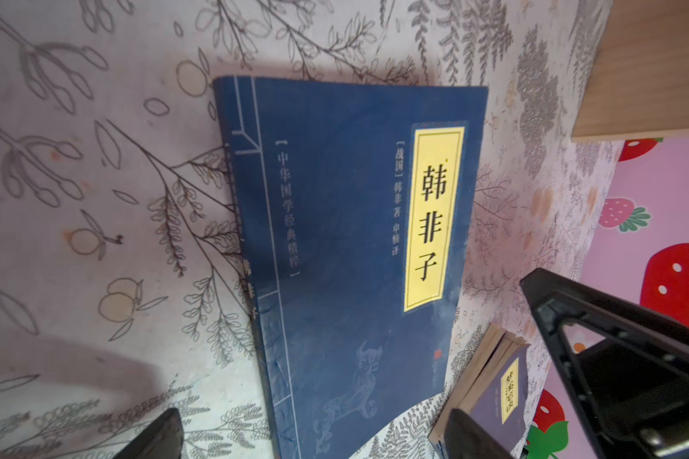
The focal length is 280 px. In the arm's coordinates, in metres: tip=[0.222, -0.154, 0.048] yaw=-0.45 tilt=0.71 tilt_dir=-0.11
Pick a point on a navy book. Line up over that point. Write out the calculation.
Navy book: pixel (356, 161)
Going straight down, the gripper lands at: (261, 374)
Gap right in the picture: about 0.045 m
Gap up in the picture: about 0.082 m
Picture right, in the arm's axes = (cos(yaw), sin(yaw)) = (cos(-0.45), sin(-0.45)) = (0.900, -0.435)
Picture up, in the arm's axes = (-sin(yaw), cos(yaw)) = (0.435, 0.900)
Move = gap right * picture right + gap up * picture up = 0.045 * (0.900, -0.435) + 0.082 * (0.435, 0.900) = (0.076, 0.054) m
Target = tip + move = (0.222, -0.154) + (0.076, 0.054) = (0.298, -0.100) m
Distance to move = sqrt(0.076^2 + 0.054^2) = 0.093 m
Already lined up (within 0.02 m)? 0.093 >= 0.02, so no
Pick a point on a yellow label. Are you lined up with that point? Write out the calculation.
Yellow label: pixel (438, 142)
Going straight down, the gripper lands at: (261, 374)
Gap right in the picture: about 0.093 m
Gap up in the picture: about 0.092 m
Picture right, in the arm's axes = (cos(yaw), sin(yaw)) = (cos(-0.45), sin(-0.45)) = (0.900, -0.435)
Picture up, in the arm's axes = (-sin(yaw), cos(yaw)) = (0.435, 0.900)
Move = gap right * picture right + gap up * picture up = 0.093 * (0.900, -0.435) + 0.092 * (0.435, 0.900) = (0.124, 0.042) m
Target = tip + move = (0.222, -0.154) + (0.124, 0.042) = (0.346, -0.112) m
Distance to move = sqrt(0.124^2 + 0.042^2) = 0.131 m
Lined up (within 0.02 m)? 0.131 >= 0.02, so no
